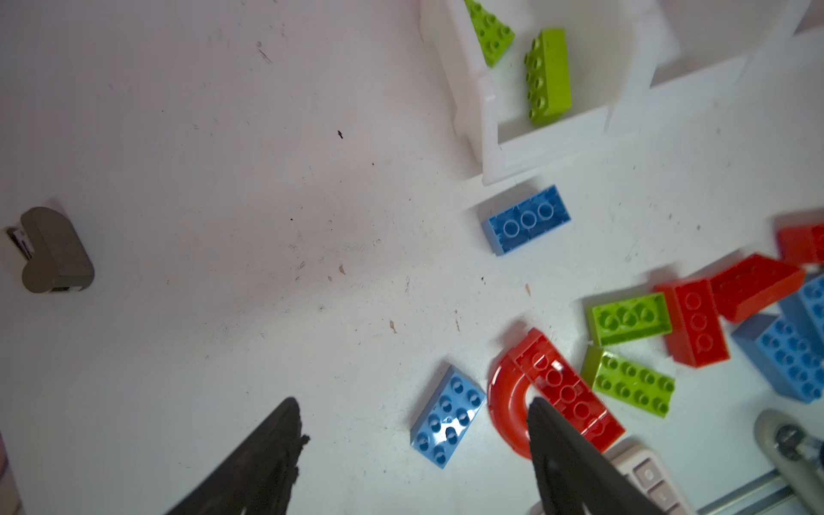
Query: In the camera image, is the blue lego at column 533, row 217 up or down from the translucent green brick at column 547, row 67?
Result: Down
Query: Do your fingertips sit left of the translucent green brick at column 547, row 67? Answer yes or no.
Result: Yes
Query: Say left or right: where is the gripper relative to the blue lego at column 533, row 217 in the picture?
Result: Left
